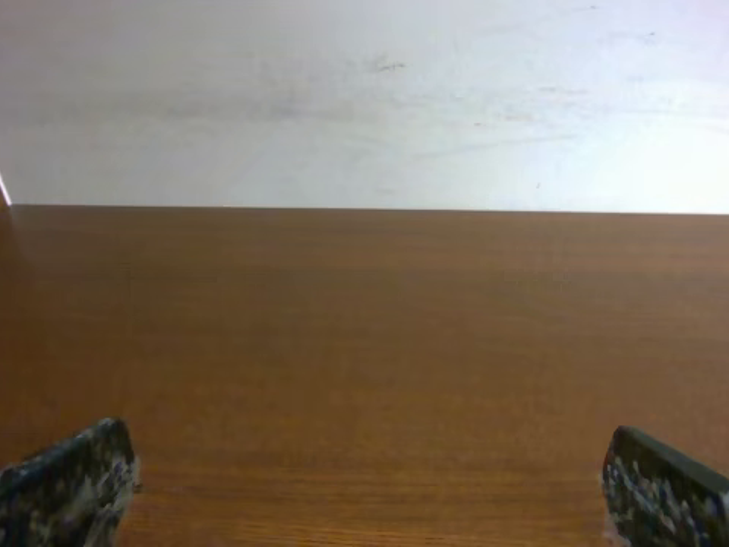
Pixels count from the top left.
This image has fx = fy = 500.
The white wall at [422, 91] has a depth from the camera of 550 millimeters.
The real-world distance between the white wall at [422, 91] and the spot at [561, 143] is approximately 172 millimeters.
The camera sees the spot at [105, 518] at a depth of 86 millimeters.
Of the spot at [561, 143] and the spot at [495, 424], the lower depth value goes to the spot at [495, 424].
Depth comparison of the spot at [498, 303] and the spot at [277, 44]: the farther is the spot at [277, 44].
